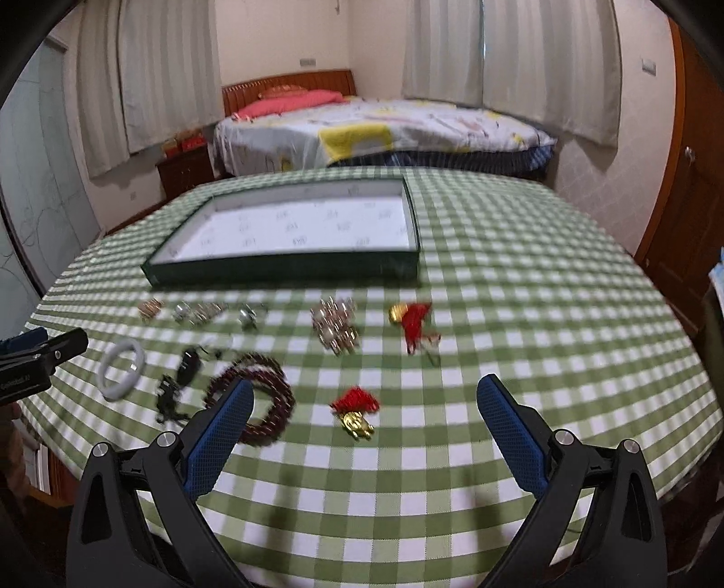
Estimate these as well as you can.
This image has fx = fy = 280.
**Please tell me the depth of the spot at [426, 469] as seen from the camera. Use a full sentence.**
From where the picture was taken, the spot at [426, 469] is about 13.7 centimetres away.

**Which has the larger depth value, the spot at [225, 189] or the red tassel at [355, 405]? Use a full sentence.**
As for the spot at [225, 189] and the red tassel at [355, 405], the farther away is the spot at [225, 189].

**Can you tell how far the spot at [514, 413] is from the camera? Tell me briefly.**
The spot at [514, 413] sits 8.1 centimetres from the camera.

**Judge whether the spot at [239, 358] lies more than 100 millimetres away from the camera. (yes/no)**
Yes.

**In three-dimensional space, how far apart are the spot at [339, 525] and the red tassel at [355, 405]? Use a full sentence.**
A string stretched from the spot at [339, 525] to the red tassel at [355, 405] would measure 7.8 centimetres.

